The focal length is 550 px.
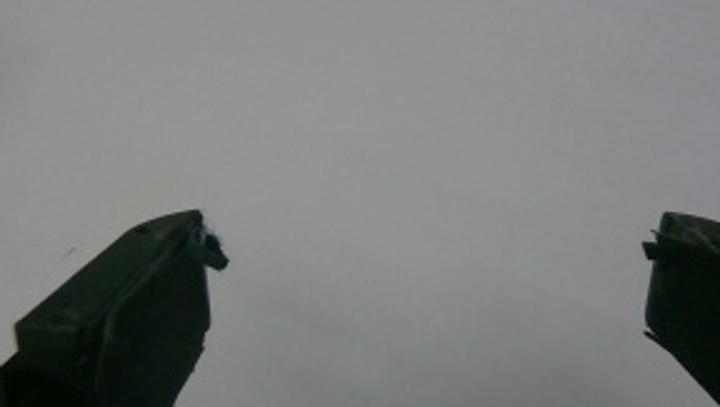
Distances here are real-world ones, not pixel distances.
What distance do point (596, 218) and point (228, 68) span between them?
176 millimetres

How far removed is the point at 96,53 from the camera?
10.73 inches

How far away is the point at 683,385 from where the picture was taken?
0.153m

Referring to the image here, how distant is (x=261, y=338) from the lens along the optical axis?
170 mm

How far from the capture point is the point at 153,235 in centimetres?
8.4

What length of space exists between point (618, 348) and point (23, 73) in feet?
0.925

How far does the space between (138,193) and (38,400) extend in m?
0.158

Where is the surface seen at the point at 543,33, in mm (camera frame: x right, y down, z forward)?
(91, -84, 266)

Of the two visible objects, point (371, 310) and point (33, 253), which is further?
point (33, 253)

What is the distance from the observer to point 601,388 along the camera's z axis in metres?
0.154

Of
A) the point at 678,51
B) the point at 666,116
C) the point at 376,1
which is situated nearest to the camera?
the point at 666,116

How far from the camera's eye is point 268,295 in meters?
0.180

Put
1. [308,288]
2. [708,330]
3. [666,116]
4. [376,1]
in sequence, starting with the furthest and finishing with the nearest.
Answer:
[376,1]
[666,116]
[308,288]
[708,330]

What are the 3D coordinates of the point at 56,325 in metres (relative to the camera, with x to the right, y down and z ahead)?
(-0.034, 0.014, 0.061)

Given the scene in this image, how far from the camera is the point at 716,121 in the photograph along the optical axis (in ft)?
0.725

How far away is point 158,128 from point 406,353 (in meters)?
0.145

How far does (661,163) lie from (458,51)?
105 mm

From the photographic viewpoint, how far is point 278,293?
180mm

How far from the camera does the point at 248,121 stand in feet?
0.771

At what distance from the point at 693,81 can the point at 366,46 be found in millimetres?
151

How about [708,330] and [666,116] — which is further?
[666,116]

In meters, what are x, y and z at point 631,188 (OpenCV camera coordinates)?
(0.102, -0.006, 0.201)

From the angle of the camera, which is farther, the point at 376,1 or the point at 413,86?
the point at 376,1
